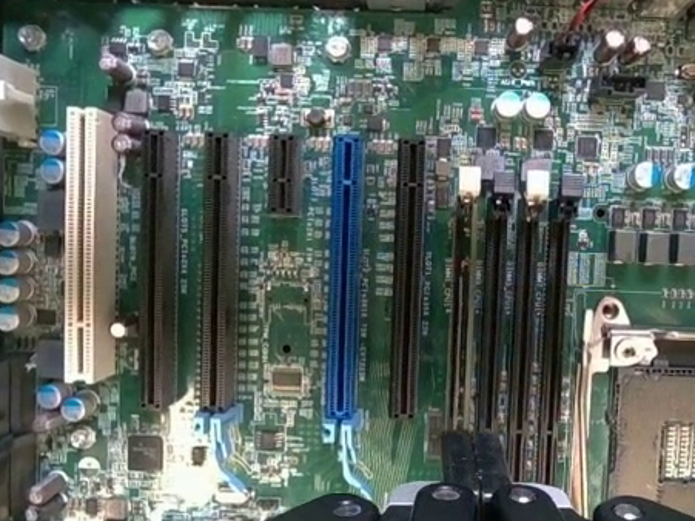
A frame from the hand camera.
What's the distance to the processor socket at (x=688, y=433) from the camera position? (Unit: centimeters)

20.2

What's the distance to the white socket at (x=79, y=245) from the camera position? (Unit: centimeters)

18.5

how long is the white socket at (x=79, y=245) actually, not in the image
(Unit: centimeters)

8.4

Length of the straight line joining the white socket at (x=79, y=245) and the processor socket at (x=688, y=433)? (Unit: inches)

8.1

